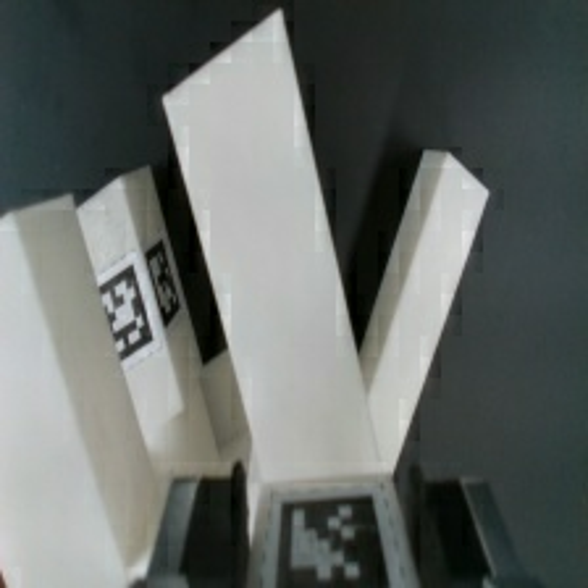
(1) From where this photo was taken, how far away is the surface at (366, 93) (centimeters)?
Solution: The depth is 19.5 cm.
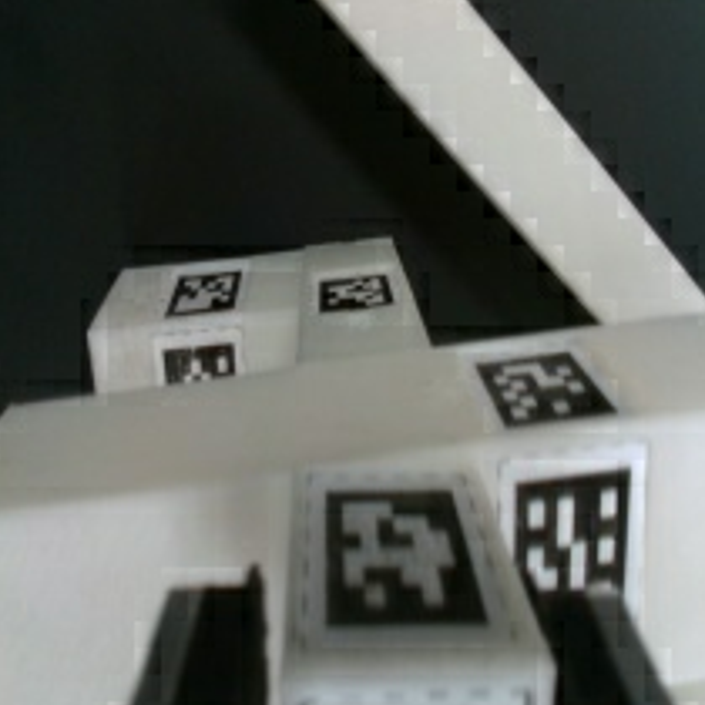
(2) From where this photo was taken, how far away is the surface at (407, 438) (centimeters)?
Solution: The depth is 8.9 cm.
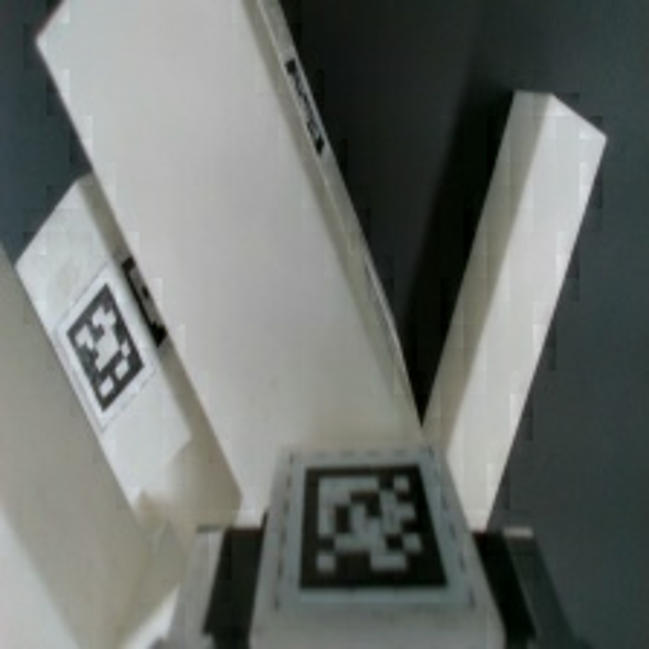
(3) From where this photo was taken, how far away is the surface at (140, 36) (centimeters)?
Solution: The depth is 7.9 cm.
